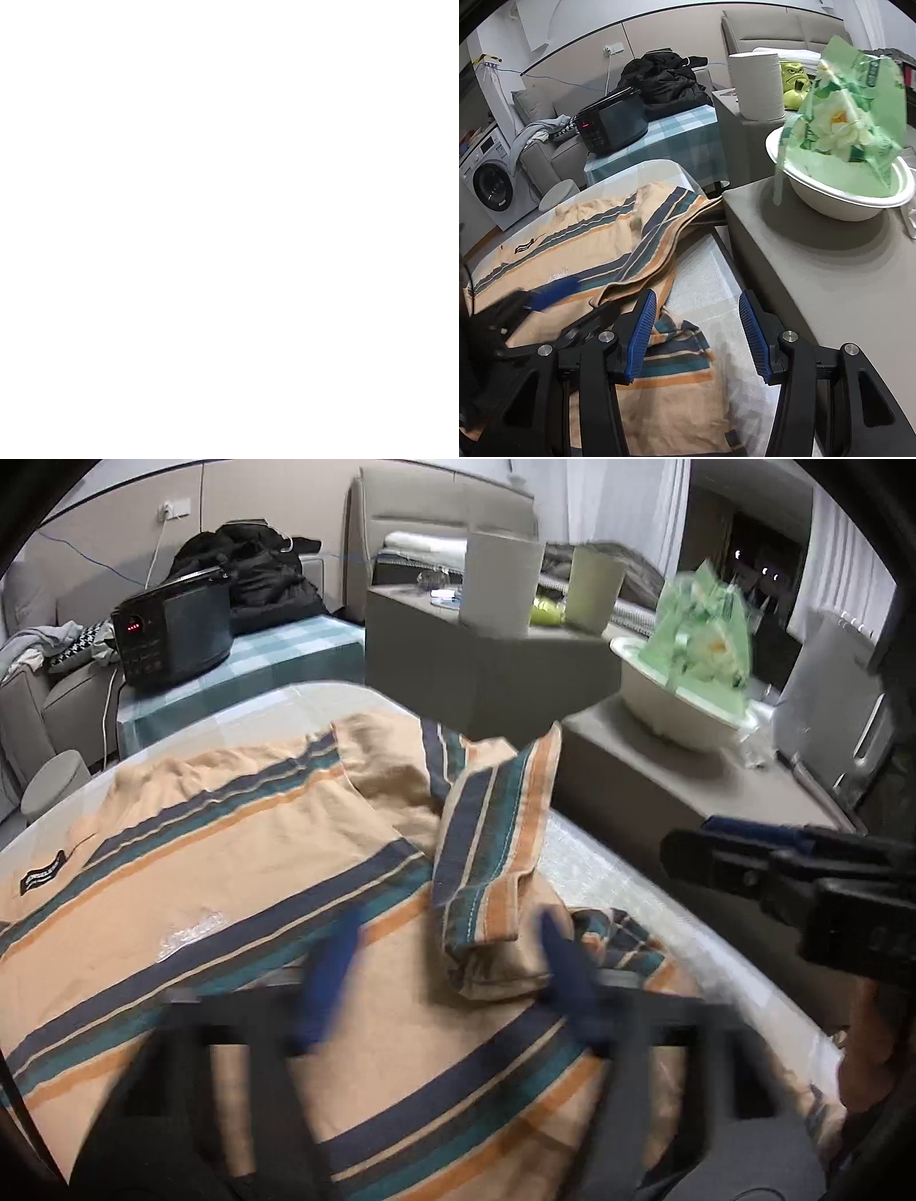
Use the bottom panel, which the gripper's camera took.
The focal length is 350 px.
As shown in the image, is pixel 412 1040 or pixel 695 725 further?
pixel 695 725

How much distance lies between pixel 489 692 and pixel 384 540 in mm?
2225

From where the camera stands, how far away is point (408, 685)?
53.0cm

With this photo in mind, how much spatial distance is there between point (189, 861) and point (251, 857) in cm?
4.7

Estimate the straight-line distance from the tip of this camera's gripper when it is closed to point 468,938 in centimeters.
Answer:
1.6

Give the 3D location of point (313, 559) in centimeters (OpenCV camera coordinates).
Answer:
(-54.7, -105.9, 105.1)

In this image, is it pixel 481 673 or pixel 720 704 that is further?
pixel 481 673

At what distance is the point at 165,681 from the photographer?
1.595 feet

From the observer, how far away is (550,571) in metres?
1.763

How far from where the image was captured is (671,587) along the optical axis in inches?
8.35

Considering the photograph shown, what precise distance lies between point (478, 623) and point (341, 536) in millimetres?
2218

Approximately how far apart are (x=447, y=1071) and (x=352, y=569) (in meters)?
2.590

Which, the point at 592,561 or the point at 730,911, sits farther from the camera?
the point at 592,561

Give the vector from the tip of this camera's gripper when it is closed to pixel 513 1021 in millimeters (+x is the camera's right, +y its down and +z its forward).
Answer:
(31, 58, 6)

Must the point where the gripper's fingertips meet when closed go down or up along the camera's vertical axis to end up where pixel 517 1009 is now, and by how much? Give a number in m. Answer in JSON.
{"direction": "down", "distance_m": 0.054}

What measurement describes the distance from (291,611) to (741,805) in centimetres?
107.0

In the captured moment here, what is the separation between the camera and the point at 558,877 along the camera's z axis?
18.9 cm

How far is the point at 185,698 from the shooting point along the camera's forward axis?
1.630 ft

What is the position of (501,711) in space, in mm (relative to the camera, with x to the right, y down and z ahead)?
(71, -140, 436)

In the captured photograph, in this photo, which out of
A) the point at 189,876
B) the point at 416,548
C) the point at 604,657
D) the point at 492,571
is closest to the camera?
the point at 189,876

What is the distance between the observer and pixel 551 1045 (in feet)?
0.422

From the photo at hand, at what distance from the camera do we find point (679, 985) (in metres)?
0.138

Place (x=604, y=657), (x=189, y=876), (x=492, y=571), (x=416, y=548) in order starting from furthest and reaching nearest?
(x=416, y=548) > (x=604, y=657) > (x=492, y=571) > (x=189, y=876)

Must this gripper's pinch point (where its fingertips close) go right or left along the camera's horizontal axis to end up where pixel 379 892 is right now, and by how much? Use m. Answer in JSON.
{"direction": "left", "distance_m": 0.035}

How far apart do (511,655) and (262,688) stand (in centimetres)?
51.5

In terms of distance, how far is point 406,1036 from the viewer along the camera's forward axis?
130 mm

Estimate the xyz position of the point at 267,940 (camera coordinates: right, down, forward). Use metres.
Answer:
(-0.090, 0.062, 0.149)
